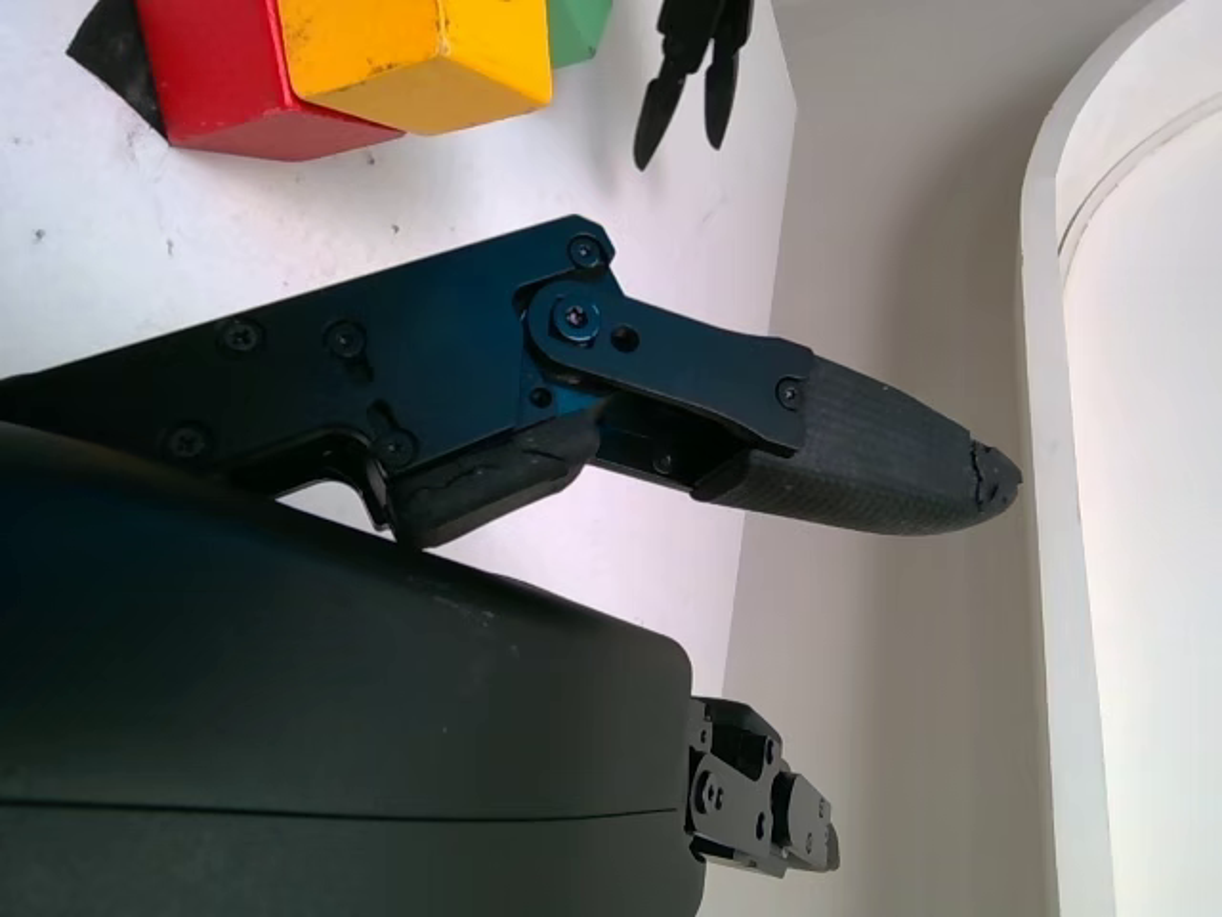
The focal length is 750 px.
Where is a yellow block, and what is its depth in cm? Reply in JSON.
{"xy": [409, 65], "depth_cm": 16.9}
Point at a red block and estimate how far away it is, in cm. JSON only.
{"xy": [226, 96], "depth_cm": 18.8}
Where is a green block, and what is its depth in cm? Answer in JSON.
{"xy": [569, 37], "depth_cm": 32.3}
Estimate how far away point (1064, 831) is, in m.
0.51
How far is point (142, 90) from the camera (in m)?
0.20
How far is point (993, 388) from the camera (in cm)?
84.4
